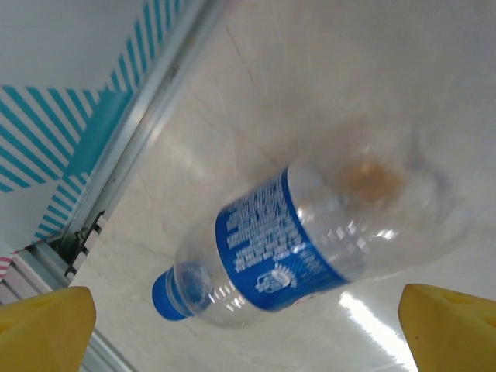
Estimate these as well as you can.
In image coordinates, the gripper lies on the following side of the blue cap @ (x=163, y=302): right.
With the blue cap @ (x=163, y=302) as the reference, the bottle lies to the right in the picture.
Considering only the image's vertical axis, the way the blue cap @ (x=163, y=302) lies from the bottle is down.
